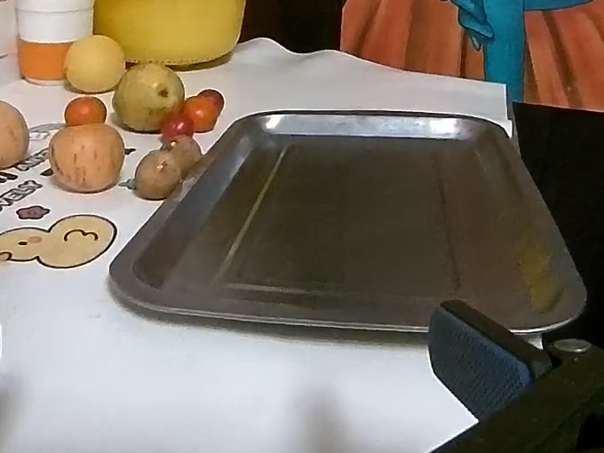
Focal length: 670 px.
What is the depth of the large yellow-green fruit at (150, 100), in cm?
51.4
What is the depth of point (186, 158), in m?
0.415
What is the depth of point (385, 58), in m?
1.042
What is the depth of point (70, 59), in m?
0.626
